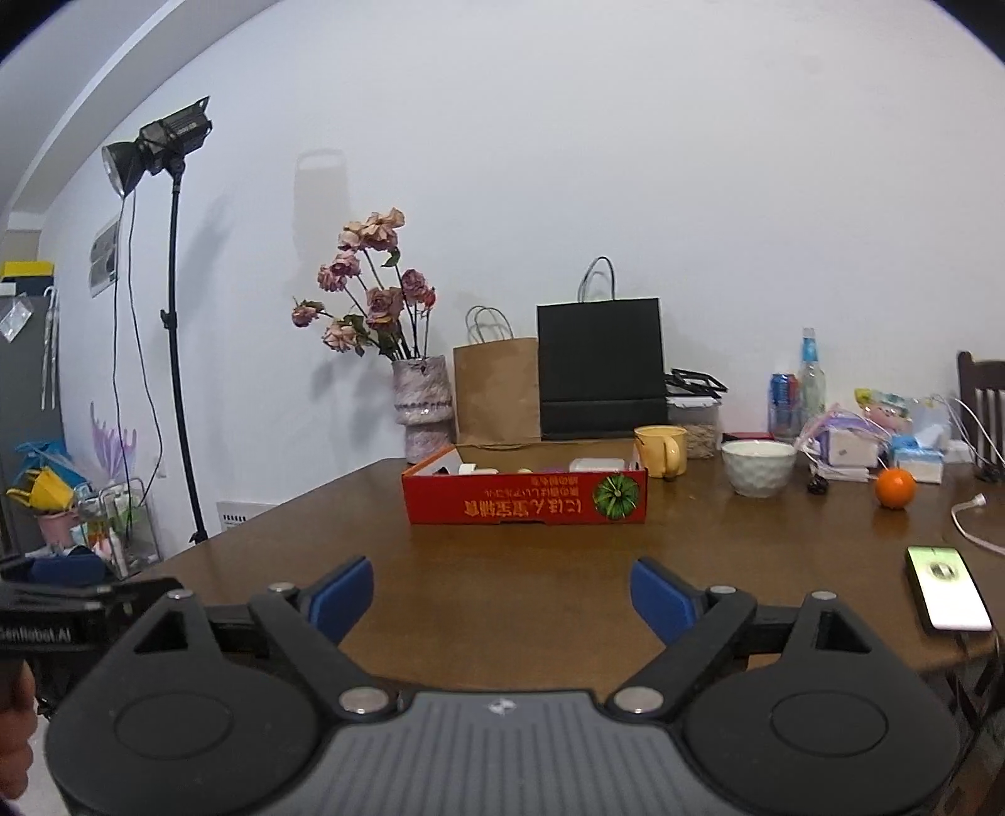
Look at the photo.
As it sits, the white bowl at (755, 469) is 6.5 cm tall.
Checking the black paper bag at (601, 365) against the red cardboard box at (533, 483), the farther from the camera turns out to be the black paper bag.
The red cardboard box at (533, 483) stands 6.9 cm high.
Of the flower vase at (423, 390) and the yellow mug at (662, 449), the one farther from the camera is the flower vase.
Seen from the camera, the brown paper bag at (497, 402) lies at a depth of 101.5 cm.
